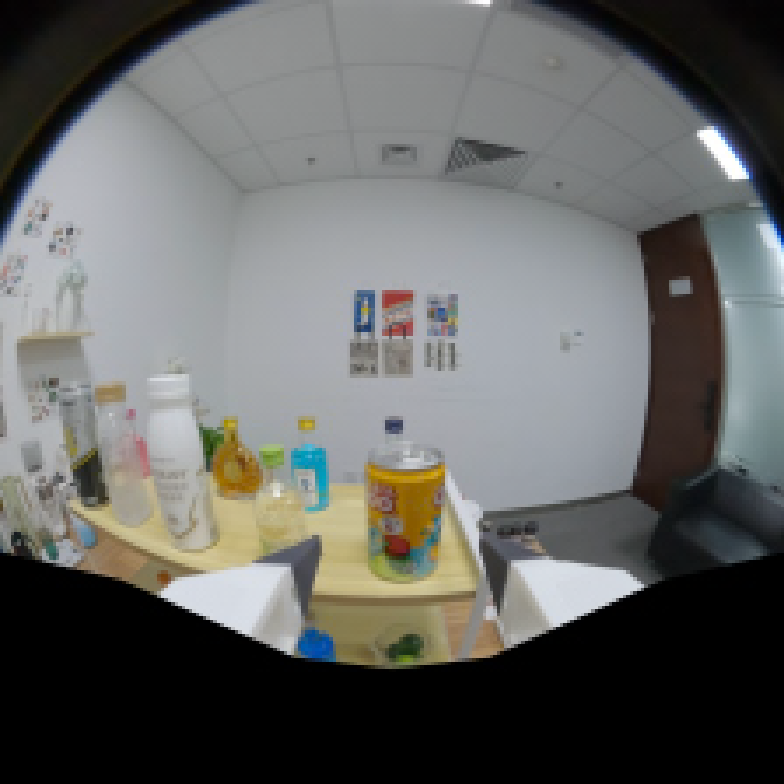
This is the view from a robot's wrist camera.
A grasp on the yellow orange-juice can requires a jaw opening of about 5.1 centimetres.
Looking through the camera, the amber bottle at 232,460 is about 30.1 centimetres away.
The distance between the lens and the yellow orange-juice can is 18.3 centimetres.
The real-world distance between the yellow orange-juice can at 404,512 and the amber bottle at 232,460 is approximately 21.9 centimetres.
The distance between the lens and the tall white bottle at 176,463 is 18.6 centimetres.
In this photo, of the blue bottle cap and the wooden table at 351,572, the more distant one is the blue bottle cap.
